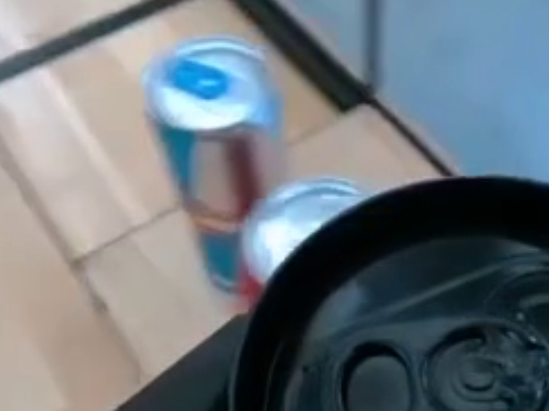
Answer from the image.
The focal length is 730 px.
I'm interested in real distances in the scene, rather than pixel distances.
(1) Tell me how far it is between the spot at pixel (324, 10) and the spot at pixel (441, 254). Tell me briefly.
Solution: Around 1.825 m, point to point.
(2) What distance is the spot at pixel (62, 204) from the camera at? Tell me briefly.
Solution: I'd estimate 0.497 m.
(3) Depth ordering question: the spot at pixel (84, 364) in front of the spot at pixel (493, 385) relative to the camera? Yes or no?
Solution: no
